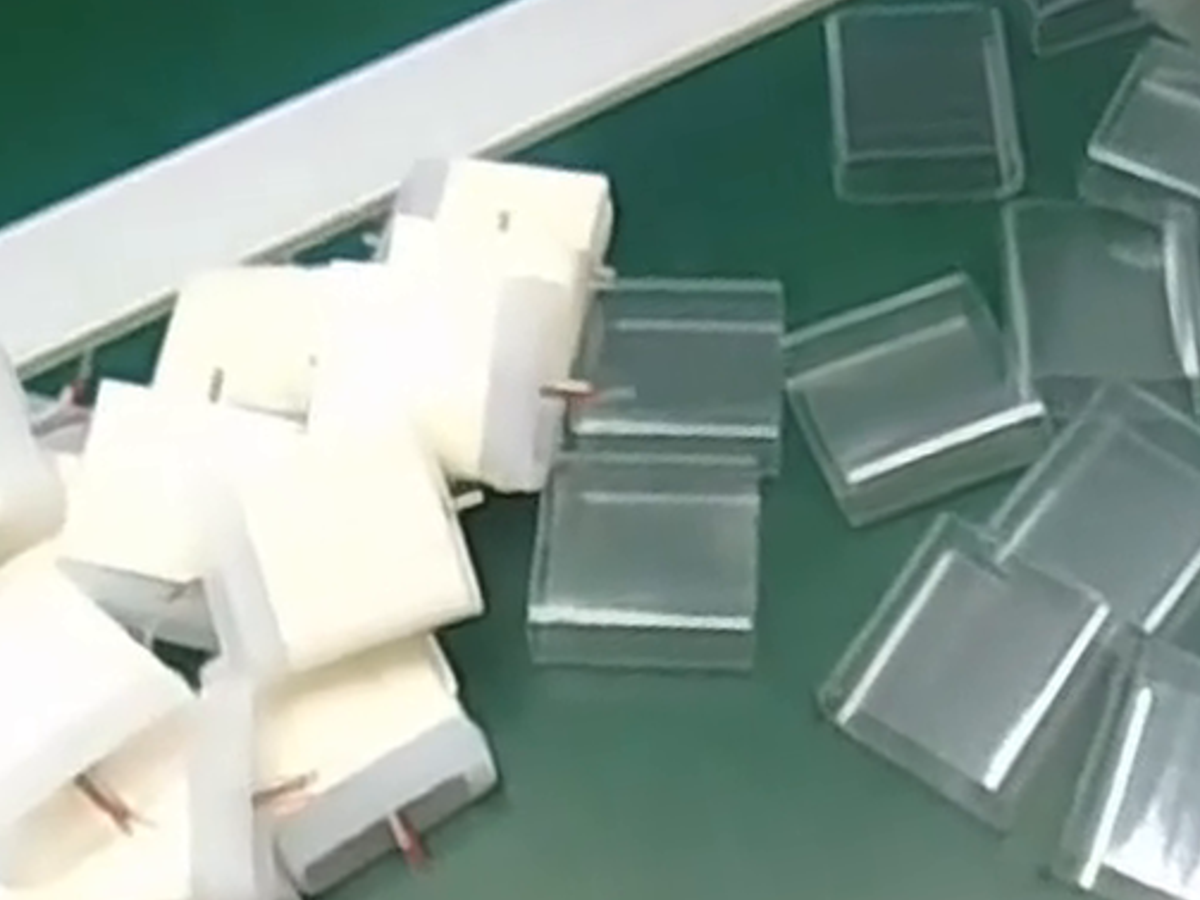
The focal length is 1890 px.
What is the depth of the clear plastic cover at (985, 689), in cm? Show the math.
Edge pixels: (1027, 565), (907, 773)
True span ≈ 4.6 cm
Apparent span = √((1027 − 907)² + (773 − 565)²) = 240 px
Distance = focal length × true span ÷ apparent span = 1890 × 4.6 ÷ 240 = 36.2 cm
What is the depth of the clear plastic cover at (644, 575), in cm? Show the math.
Edge pixels: (532, 561), (760, 561)
True span ≈ 4.6 cm
Apparent span = 760 − 532 = 228 px
Distance = focal length × true span ÷ apparent span = 1890 × 4.6 ÷ 228 = 38.1 cm
